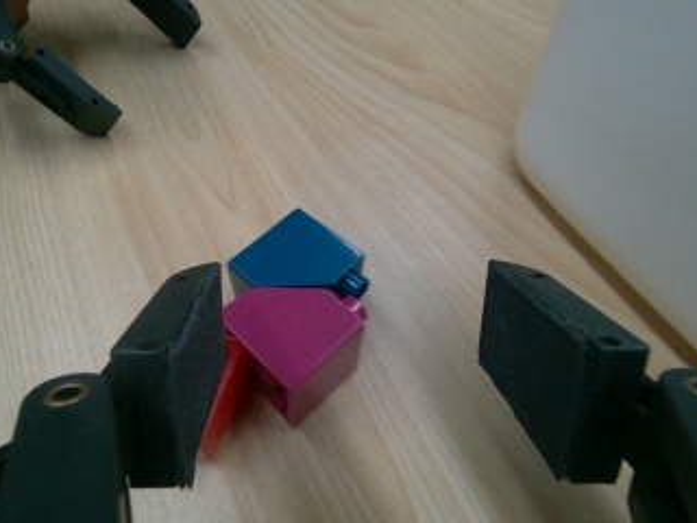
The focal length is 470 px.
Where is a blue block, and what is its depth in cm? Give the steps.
Position in the image: (297, 256)
Opposite edges: (237, 253), (350, 246)
Size in the image = √((350 - 237)² + (253 - 246)²) = 113 px
Actual size ≈ 3.5 cm
Distance = focal length × actual size / size in the image = 470 × 3.5 / 113 = 14.6 cm
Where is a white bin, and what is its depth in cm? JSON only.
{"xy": [661, 164], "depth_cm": 13.7}
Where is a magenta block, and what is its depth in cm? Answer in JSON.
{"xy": [295, 351], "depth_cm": 12.5}
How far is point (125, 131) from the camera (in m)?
0.227
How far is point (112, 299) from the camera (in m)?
0.171
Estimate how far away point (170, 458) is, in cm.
7.1
